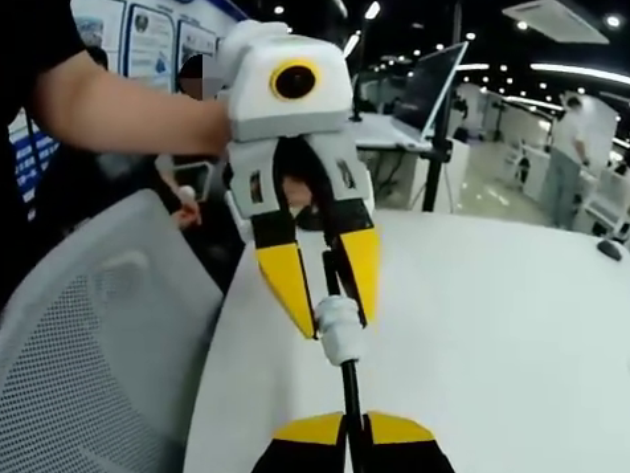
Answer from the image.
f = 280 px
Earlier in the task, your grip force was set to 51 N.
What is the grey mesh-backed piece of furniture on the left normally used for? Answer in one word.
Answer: Sitting
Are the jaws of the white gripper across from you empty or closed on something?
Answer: They are closed on a small white ribbed fitting.
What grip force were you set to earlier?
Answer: 51 N
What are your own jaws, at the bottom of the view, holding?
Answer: They are holding a thin black cable-like piece.
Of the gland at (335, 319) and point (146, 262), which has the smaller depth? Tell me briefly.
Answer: It looks like the gland at (335, 319) is nearer.
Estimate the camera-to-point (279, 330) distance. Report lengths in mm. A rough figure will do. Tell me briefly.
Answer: 291 mm, roughly.
